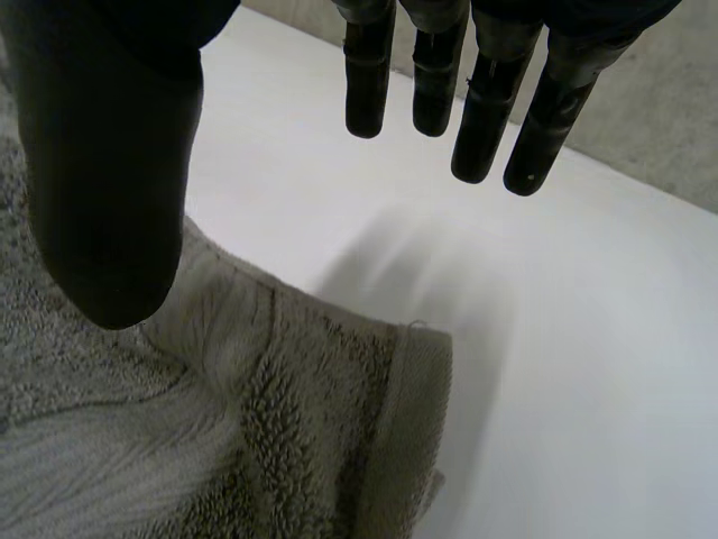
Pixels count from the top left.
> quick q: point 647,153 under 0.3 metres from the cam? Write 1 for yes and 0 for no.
0
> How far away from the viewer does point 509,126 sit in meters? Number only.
0.550
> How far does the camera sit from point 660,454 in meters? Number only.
0.195
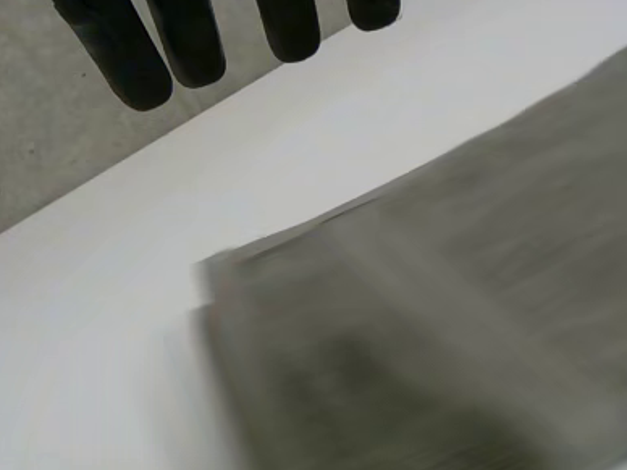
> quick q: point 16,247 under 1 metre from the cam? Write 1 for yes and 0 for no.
1
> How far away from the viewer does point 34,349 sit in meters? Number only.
0.417
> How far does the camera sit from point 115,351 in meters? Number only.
0.380
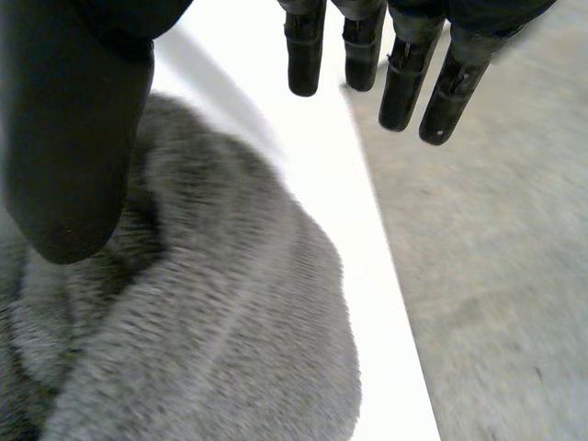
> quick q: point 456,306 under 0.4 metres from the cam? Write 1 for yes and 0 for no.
0
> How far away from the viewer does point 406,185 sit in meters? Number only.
0.750
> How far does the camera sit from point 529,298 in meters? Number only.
0.571
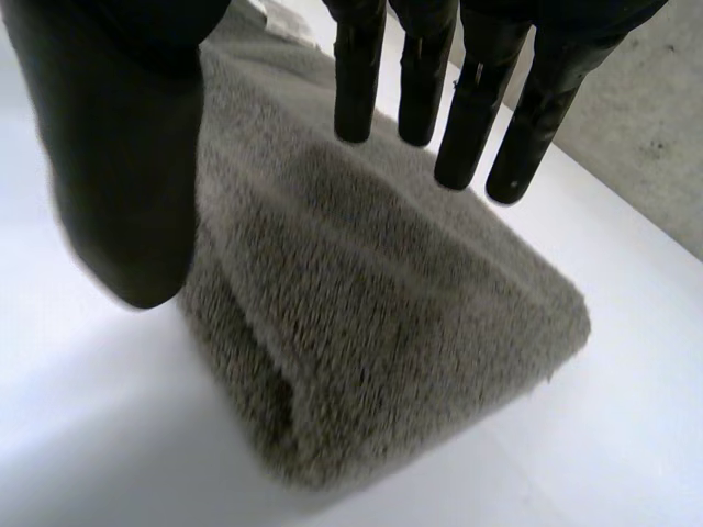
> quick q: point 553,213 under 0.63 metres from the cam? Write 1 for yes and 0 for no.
1
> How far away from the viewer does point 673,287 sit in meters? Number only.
0.456
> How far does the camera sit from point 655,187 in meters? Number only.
0.578
